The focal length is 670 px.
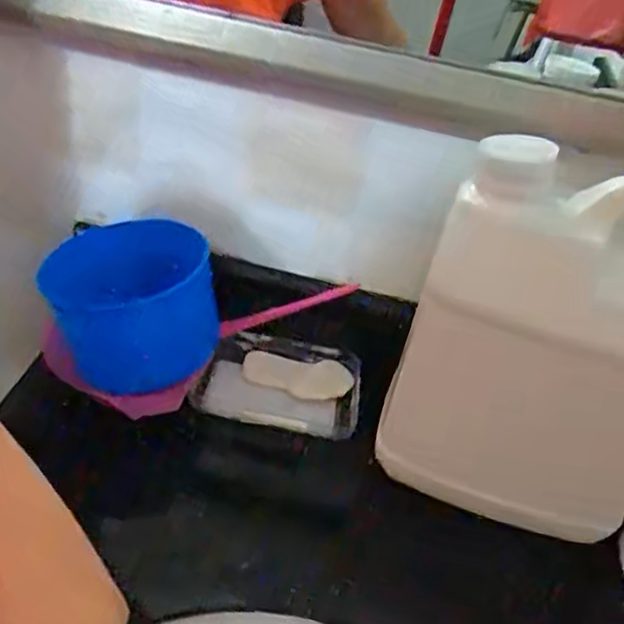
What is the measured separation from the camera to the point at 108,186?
1.583ft

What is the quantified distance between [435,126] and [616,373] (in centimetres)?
17.2

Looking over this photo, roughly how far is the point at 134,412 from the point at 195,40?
8.97 inches

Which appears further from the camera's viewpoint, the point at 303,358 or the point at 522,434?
the point at 303,358

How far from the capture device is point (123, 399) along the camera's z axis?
419 mm

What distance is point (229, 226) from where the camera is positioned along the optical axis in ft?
1.571

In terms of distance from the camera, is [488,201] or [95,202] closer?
[488,201]

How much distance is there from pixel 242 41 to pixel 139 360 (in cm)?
19.7

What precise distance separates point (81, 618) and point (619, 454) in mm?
284

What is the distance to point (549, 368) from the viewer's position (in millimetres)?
354

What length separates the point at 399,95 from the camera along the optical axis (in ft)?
1.243

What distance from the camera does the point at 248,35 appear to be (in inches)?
14.55

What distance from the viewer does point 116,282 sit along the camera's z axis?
408 mm

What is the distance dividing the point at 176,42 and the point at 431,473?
298 millimetres

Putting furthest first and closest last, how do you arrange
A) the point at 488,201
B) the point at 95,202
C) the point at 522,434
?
the point at 95,202
the point at 522,434
the point at 488,201

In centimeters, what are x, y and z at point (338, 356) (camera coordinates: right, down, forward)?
(2.0, 3.3, 50.0)

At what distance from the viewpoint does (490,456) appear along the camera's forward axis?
394mm

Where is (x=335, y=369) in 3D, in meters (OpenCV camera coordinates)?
(0.018, 0.043, 0.497)

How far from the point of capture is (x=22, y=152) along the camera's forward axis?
1.441ft

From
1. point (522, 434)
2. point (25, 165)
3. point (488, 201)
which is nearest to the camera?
point (488, 201)

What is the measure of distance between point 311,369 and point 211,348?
0.359 feet

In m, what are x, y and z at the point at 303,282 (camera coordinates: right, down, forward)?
(-0.006, -0.022, 0.487)

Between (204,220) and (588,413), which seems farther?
(204,220)
